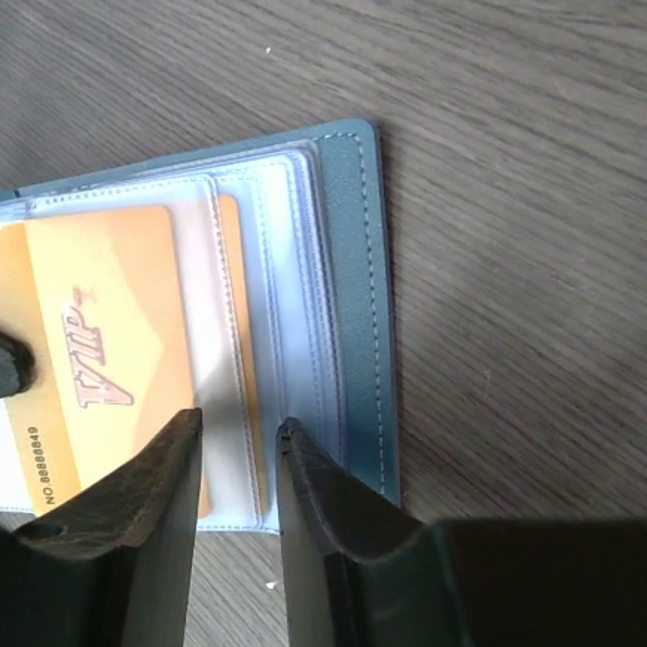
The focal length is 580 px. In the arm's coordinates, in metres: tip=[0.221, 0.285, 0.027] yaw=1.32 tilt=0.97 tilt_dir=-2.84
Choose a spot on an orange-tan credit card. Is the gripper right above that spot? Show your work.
Orange-tan credit card: pixel (82, 286)
Spot straight below the gripper: (236, 426)
Offset right in the image ≈ -0.033 m
Offset up in the image ≈ 0.035 m
Image right, in the arm's axes = (cos(yaw), sin(yaw)) = (cos(1.32), sin(1.32)) = (0.248, 0.969)
Image up, in the arm's axes = (-sin(yaw), cos(yaw)) = (-0.969, 0.248)
Move = offset right × image right + offset up × image up = -0.033 × (0.248, 0.969) + 0.035 × (-0.969, 0.248) = (-0.042, -0.023) m
Goal = tip + move = (0.221, 0.285) + (-0.042, -0.023) = (0.179, 0.262) m
Length of the move = √((-0.042)² + (-0.023)²) = 0.048 m
Lined up (within 0.02 m)? 0.048 ≥ 0.02, so no
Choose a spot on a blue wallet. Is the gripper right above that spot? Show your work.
Blue wallet: pixel (302, 186)
Spot straight below the gripper: (236, 426)
Offset right in the image ≈ 0.018 m
Offset up in the image ≈ 0.058 m
Image right, in the arm's axes = (cos(yaw), sin(yaw)) = (cos(1.32), sin(1.32)) = (0.248, 0.969)
Image up, in the arm's axes = (-sin(yaw), cos(yaw)) = (-0.969, 0.248)
Move = offset right × image right + offset up × image up = 0.018 × (0.248, 0.969) + 0.058 × (-0.969, 0.248) = (-0.052, 0.032) m
Goal = tip + move = (0.221, 0.285) + (-0.052, 0.032) = (0.169, 0.317) m
Length of the move = √((-0.052)² + 0.032²) = 0.061 m
Lined up (within 0.02 m)? 0.061 ≥ 0.02, so no
